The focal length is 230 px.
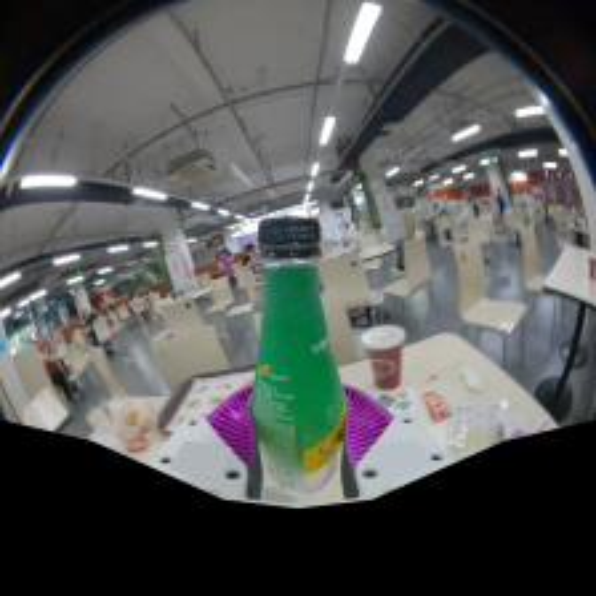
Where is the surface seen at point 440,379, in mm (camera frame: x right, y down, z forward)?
(311, 182, 420)

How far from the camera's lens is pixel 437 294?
9.044 feet

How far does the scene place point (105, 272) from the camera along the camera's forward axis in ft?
19.33

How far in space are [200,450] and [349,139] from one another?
21.174ft

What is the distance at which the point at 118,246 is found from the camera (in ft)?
17.68

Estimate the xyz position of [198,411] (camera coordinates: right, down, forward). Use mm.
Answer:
(-274, 309, 531)

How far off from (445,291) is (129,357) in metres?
5.35

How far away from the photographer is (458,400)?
33.7cm

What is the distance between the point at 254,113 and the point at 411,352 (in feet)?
14.14

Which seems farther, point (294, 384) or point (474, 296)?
point (474, 296)

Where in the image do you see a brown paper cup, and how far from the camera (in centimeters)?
[384,355], 42.5 centimeters

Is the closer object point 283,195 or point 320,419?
point 320,419

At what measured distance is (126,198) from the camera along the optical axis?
3246 millimetres

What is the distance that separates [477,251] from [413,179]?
680.3 centimetres

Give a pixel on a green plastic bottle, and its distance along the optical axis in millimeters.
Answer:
(296,360), 85 millimeters

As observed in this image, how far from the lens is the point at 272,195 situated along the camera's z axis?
722.7 centimetres

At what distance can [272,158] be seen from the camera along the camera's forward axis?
16.860ft

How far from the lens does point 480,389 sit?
0.33m

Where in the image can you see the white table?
(509, 389)

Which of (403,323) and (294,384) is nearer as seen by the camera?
(294,384)
